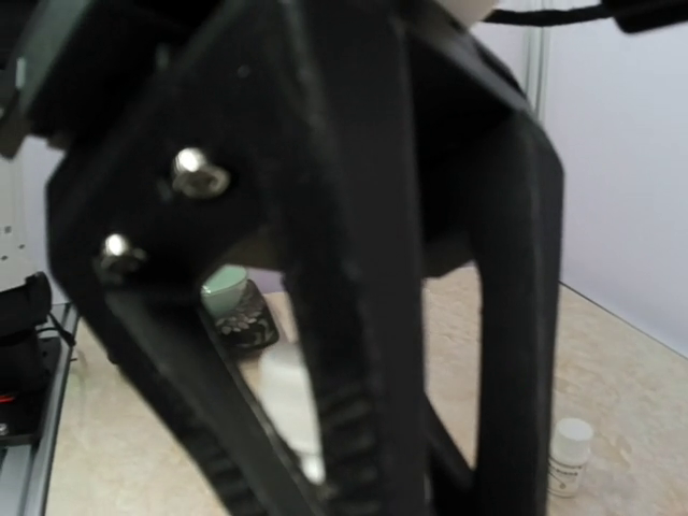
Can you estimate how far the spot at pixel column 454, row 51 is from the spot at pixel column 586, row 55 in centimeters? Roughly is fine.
81 cm
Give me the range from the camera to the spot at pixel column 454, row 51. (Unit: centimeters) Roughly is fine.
8 cm
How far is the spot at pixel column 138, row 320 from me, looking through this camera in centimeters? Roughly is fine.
8 cm
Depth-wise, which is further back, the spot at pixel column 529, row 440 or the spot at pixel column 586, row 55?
The spot at pixel column 586, row 55
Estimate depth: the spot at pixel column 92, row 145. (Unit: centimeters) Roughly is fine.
7 cm
